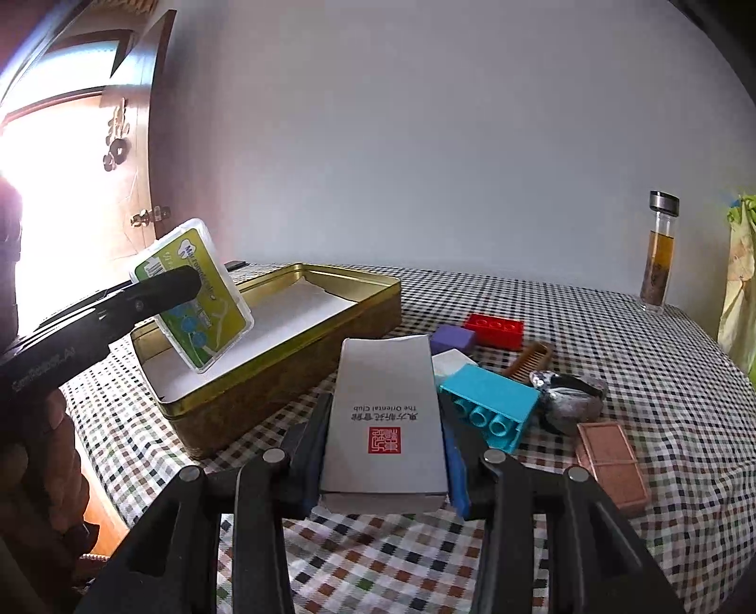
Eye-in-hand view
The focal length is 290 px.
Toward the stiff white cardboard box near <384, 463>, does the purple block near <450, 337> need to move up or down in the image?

down

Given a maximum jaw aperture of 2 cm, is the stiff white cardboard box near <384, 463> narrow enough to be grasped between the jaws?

nope

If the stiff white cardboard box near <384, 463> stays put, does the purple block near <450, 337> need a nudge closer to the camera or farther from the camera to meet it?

closer

